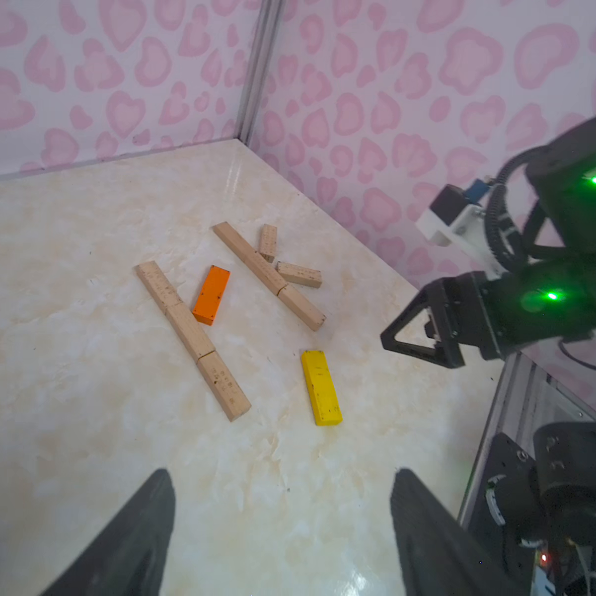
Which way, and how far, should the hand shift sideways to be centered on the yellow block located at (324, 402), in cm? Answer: 5.1 centimeters to the right.
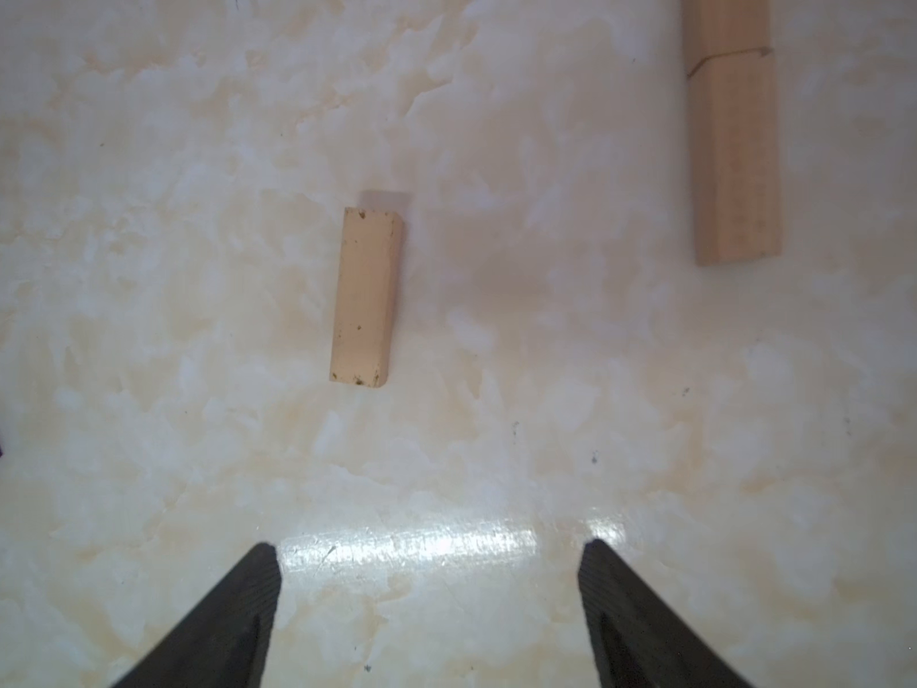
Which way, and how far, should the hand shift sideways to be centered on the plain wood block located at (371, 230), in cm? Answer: 2.4 centimeters to the left.
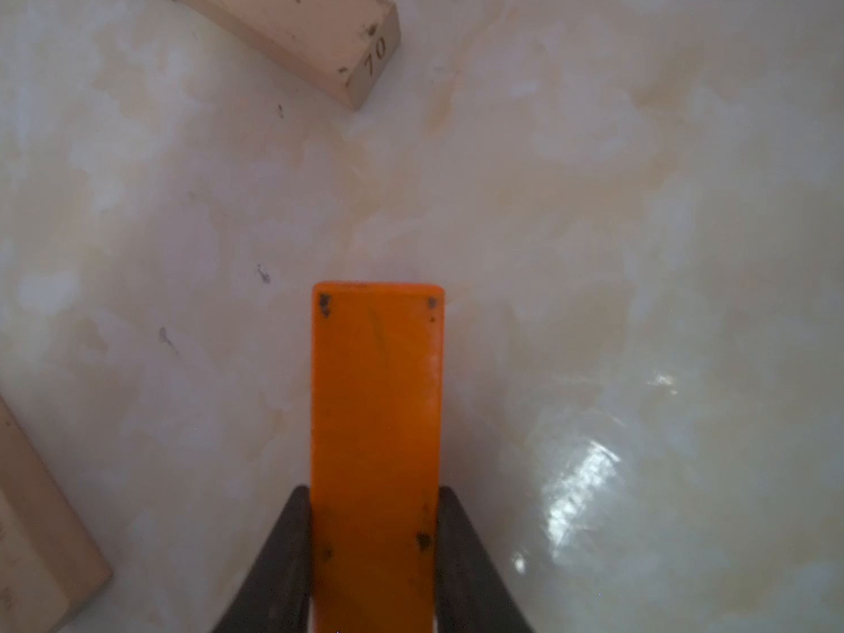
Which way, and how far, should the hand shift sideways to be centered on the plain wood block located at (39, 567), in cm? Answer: 9.7 centimeters to the left.
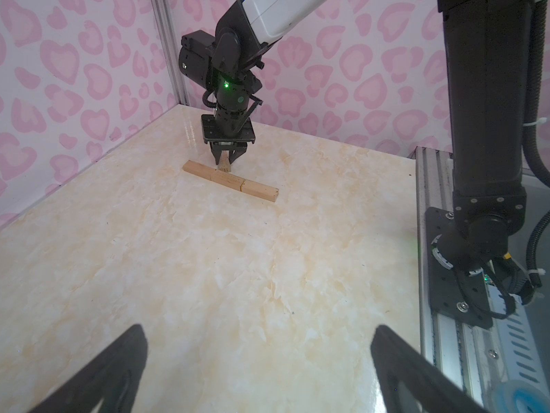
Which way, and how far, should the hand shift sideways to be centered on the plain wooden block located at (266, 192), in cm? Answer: 1.7 centimeters to the right.
